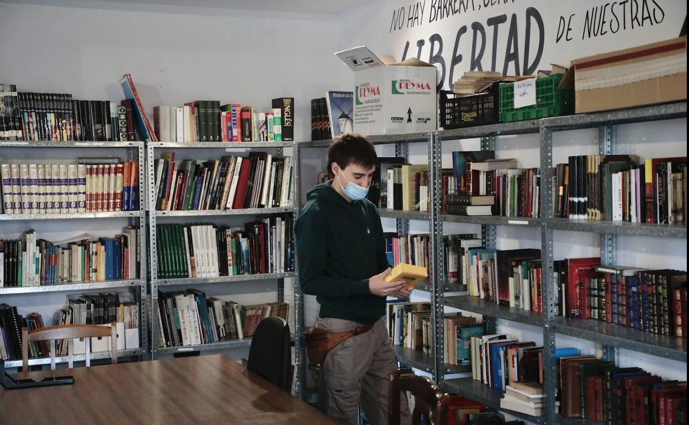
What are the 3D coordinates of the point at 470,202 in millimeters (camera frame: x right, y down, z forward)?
(609, -47, 3584)

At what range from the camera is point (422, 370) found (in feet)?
13.0

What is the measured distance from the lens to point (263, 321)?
3127 mm

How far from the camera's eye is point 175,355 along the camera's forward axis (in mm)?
4863

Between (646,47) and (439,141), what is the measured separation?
4.43ft

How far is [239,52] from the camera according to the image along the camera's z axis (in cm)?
523

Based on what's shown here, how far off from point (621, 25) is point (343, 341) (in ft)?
5.79

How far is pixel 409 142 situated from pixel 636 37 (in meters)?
1.83

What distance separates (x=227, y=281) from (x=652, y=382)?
113 inches

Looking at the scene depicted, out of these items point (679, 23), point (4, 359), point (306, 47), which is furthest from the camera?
point (306, 47)

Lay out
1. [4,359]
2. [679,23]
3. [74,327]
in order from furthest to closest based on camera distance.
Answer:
[4,359] > [74,327] > [679,23]

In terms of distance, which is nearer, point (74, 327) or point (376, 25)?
point (74, 327)

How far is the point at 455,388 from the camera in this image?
3684 mm

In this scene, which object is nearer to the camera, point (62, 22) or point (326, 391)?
point (326, 391)

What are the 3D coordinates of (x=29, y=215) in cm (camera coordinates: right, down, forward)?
(-185, 2, 437)

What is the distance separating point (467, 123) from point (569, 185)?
654 millimetres

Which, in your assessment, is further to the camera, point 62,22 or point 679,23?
point 62,22

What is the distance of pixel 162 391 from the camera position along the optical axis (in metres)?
2.77

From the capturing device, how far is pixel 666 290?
2762mm

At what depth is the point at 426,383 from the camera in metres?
2.21

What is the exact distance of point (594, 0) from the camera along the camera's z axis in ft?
10.7

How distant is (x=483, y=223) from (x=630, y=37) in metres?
1.08

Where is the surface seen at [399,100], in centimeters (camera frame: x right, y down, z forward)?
(31, -62, 415)
